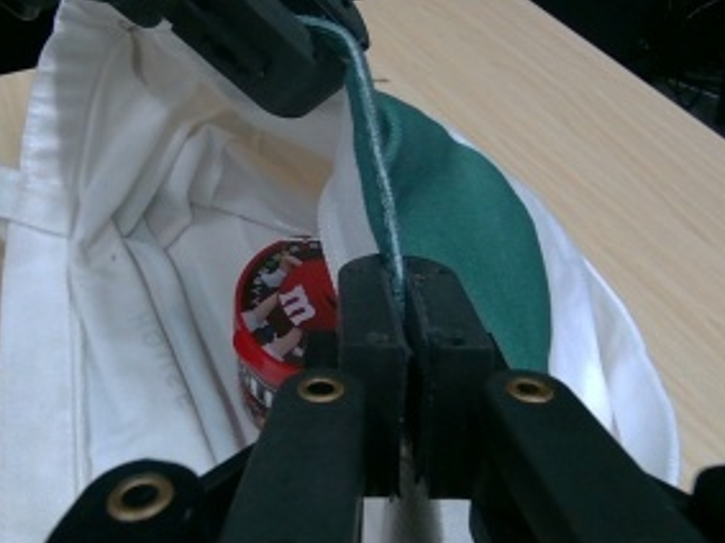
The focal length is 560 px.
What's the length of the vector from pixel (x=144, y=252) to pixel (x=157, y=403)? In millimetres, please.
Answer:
83 millimetres
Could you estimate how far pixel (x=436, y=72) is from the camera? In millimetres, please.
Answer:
444 millimetres
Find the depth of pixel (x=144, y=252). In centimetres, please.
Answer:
27.8 centimetres
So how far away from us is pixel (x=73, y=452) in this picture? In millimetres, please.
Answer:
215 millimetres
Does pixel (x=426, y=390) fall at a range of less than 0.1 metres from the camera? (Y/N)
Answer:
Y
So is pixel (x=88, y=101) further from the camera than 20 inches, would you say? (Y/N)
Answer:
N
